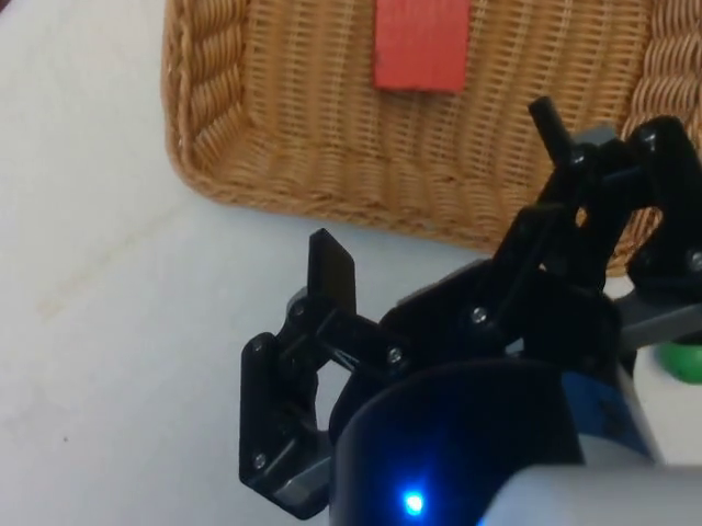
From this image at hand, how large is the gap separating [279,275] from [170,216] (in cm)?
8.5

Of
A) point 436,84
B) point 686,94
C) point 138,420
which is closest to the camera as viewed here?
point 436,84

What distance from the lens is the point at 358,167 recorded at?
419 millimetres

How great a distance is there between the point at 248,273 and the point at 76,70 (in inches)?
6.68

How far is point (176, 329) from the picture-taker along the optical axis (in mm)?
494

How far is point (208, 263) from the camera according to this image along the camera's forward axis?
0.472 m

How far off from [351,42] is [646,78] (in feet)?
0.577

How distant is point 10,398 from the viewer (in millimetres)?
523

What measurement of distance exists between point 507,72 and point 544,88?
25 mm

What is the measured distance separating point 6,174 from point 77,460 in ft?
0.777

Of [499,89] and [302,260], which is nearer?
[499,89]

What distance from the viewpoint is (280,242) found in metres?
0.464

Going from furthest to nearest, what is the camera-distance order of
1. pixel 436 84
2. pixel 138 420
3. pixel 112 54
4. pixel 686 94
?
pixel 138 420
pixel 112 54
pixel 686 94
pixel 436 84

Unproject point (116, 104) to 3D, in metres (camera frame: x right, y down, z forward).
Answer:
(-0.152, -0.109, 0.432)

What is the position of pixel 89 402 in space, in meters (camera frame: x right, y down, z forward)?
(-0.205, 0.099, 0.522)

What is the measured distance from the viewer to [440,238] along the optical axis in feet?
1.307

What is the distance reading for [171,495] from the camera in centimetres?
55.6

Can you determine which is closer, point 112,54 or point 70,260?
point 112,54

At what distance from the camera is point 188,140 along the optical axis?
0.380 m

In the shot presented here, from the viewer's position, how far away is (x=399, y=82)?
1.160 feet

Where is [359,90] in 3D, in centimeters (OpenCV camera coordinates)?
(0.4, -11.4, 41.2)

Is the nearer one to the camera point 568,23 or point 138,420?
point 568,23

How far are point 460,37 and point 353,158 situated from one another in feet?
0.357
